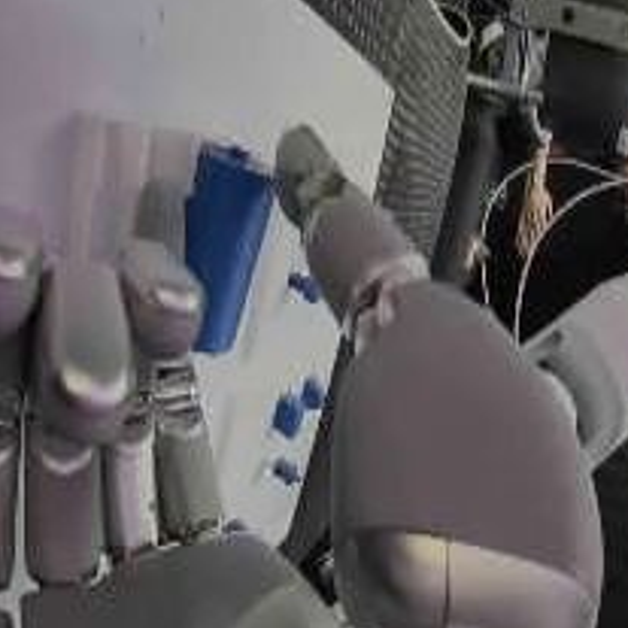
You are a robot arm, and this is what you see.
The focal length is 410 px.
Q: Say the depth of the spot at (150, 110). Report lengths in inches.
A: 5.1
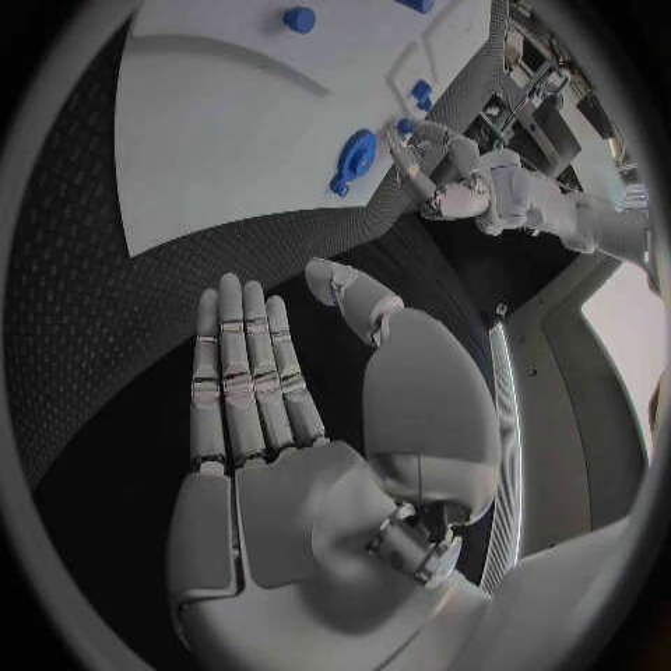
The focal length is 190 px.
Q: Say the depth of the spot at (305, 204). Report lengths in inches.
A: 8.5
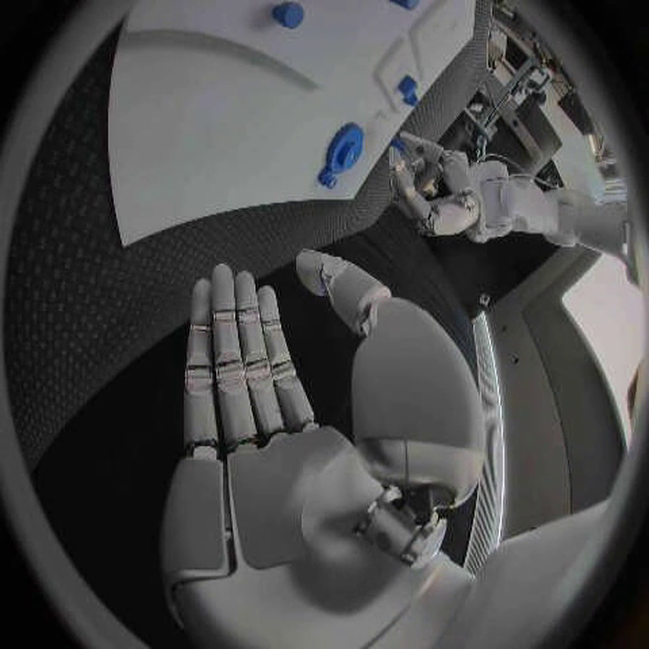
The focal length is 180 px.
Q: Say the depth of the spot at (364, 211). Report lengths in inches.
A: 19.2
